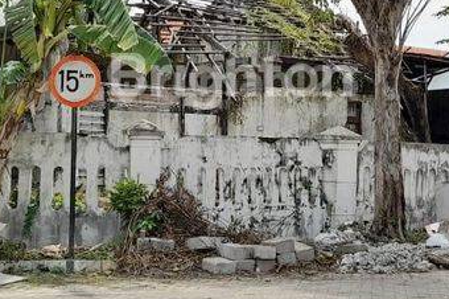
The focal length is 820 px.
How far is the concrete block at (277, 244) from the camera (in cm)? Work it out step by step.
Opposite edges: (262, 244), (295, 243)
Physical size ≈ 39.2 cm
Apparent size = √((295 − 262)² + (244 − 243)²) = 33 px
Distance from the camera = focal length × physical size / apparent size = 820 × 39.2 / 33 = 974.1 cm
